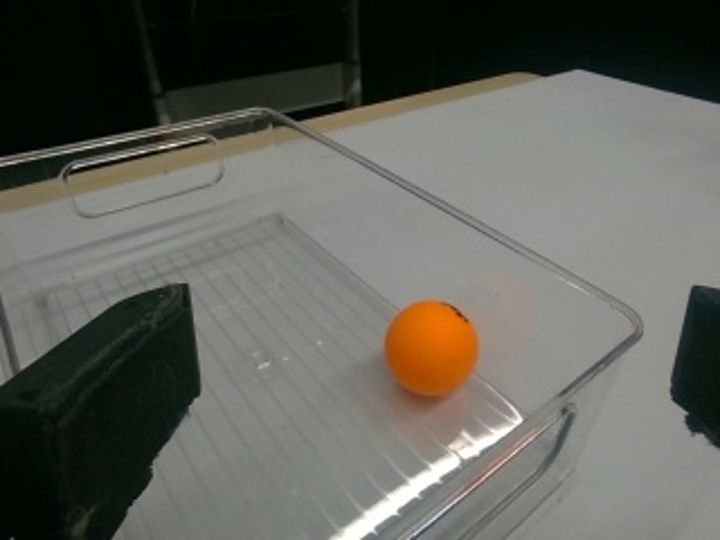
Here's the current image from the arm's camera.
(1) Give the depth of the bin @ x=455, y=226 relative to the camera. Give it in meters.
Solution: Maybe 0.204 m.
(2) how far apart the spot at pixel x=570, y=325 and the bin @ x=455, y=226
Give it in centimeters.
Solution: Around 6.1 cm, point to point.
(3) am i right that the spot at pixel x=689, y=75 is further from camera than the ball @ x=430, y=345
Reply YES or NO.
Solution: YES
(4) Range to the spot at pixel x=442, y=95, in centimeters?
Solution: 65.4 cm, roughly.
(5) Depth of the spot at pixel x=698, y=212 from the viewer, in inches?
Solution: Close to 14.2 in.
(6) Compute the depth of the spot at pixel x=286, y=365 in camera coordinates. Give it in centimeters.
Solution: 24.0 cm or so.
